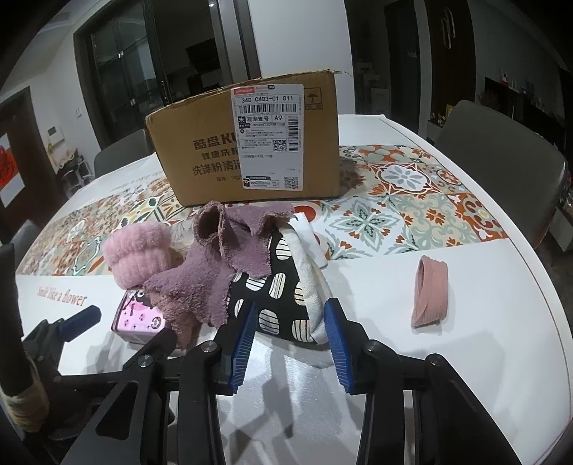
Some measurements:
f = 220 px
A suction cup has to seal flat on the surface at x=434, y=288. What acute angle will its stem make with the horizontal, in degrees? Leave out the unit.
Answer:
62
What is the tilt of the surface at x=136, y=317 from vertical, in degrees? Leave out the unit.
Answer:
86
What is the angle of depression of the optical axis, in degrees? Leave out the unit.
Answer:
41
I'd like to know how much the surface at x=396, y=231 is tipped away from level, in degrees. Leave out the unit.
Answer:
0
